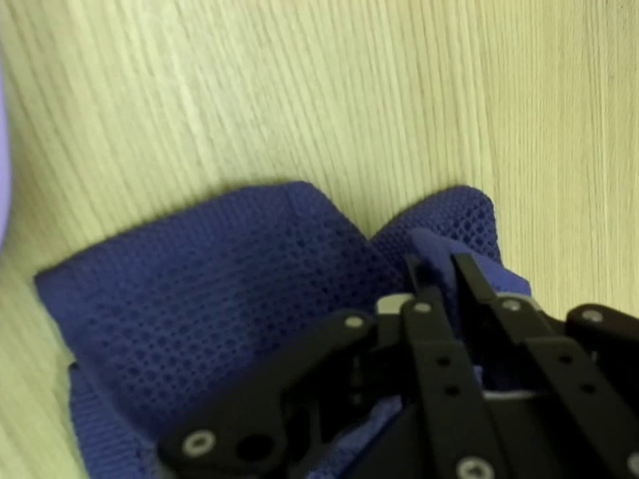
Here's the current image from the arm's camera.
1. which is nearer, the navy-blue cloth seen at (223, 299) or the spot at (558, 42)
The navy-blue cloth seen at (223, 299).
